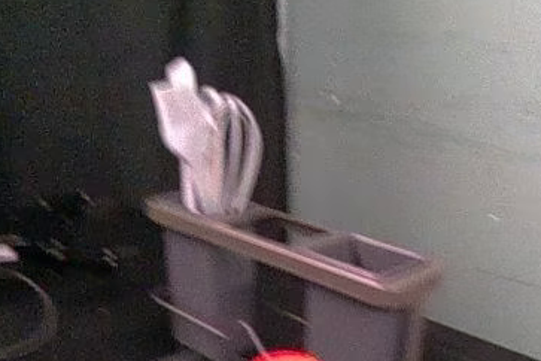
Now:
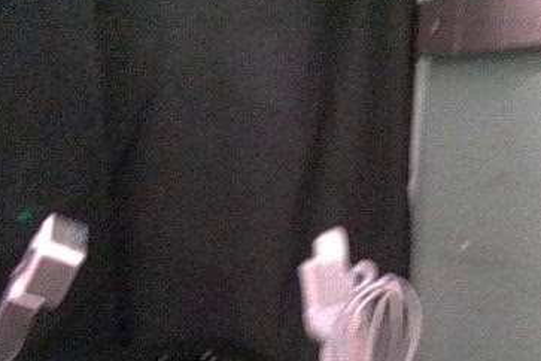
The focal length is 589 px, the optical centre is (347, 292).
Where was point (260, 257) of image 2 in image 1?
[133, 115]
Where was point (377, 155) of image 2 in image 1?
[243, 7]
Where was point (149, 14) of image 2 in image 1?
out of view
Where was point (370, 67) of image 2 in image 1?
out of view
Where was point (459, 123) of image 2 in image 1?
out of view
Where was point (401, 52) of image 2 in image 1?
out of view
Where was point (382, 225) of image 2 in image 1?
[254, 80]
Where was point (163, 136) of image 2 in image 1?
out of view
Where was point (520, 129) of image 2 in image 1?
out of view
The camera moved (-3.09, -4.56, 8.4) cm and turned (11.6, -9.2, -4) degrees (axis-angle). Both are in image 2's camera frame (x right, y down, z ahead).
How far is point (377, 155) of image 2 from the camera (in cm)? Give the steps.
Match in image 1: (243, 7)
Lens distortion: small
Without the rotation = (243, 7) rotated by (-11.6, 9.2, 4) degrees = (357, 143)
Parallax in x = 357 - 377 = -20 px
Pixels from centre = 357 - 347 = 10 px
Depth = (focal length * move right - pixels from centre * move ahead) / parallax = (589 * (-3.09) - 10 * 8.4) / (-20) = (-1820.01 - 84) / (-20) = -1904.01 / (-20) = 95.2 cm
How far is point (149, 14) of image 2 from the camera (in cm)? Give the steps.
Match in image 1: out of view, so can't triangulate
Estimated depth: about 72.9 cm
